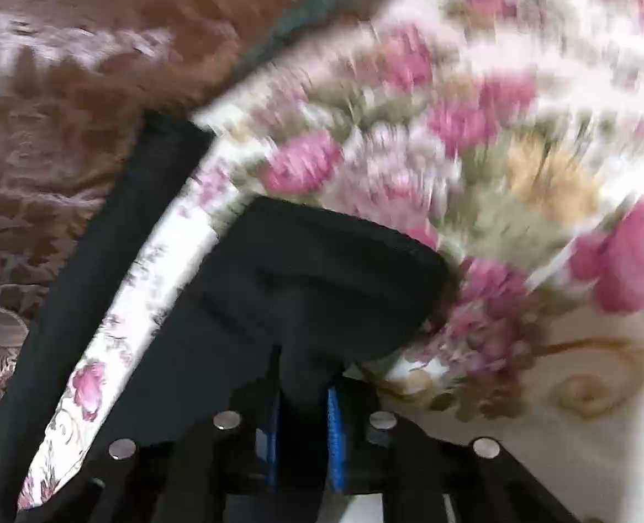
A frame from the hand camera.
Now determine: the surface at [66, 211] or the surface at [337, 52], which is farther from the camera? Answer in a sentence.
Checking the surface at [66, 211] against the surface at [337, 52], the farther from the camera turns out to be the surface at [66, 211].
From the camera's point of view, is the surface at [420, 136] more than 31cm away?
no
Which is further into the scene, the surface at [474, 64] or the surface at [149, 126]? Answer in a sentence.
Given the surface at [474, 64] and the surface at [149, 126], the farther one from the lens is the surface at [149, 126].
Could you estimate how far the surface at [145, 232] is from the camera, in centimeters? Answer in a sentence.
The estimated depth of the surface at [145, 232] from the camera is 27.4cm.
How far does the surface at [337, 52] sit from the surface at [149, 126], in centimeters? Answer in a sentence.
The direct distance between the surface at [149, 126] and the surface at [337, 52] works out to 20.4cm.
